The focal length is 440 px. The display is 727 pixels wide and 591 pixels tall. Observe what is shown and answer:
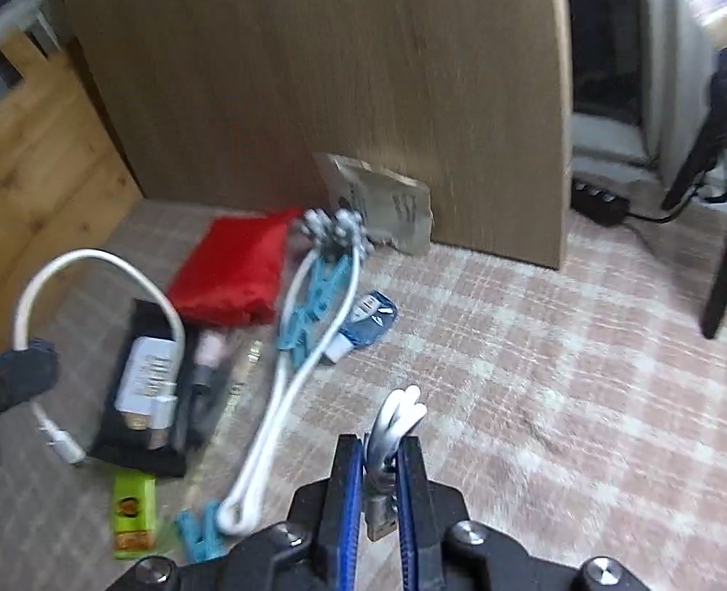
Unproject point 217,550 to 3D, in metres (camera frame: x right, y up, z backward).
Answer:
(-0.091, -0.154, -0.229)

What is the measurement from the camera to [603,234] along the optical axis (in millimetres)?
285

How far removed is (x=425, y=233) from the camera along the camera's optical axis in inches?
12.92

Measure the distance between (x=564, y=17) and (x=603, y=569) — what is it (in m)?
0.244

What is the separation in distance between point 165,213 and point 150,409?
32.6 cm

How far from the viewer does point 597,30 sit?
0.274 metres

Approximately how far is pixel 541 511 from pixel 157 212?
0.555m

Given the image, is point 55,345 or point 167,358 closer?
point 167,358

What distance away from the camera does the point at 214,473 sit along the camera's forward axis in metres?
0.273

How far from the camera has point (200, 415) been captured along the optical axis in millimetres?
298

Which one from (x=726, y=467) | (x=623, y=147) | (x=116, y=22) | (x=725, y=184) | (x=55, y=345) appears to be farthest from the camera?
(x=55, y=345)

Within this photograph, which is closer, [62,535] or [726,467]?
[726,467]

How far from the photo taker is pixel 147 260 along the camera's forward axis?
476 millimetres

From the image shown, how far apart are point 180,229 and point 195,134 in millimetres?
118

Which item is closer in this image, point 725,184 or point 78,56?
point 725,184

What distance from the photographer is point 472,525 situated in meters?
0.076

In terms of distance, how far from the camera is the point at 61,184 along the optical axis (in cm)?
49.6

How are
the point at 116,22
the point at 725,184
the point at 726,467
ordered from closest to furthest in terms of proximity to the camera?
the point at 726,467, the point at 725,184, the point at 116,22

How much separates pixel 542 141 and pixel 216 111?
298mm

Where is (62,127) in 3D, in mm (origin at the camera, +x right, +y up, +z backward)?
(-416, 242, -481)

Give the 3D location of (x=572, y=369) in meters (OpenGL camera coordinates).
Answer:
(0.122, -0.041, -0.236)

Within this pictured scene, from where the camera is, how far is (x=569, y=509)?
190 millimetres

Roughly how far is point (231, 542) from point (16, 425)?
0.372m
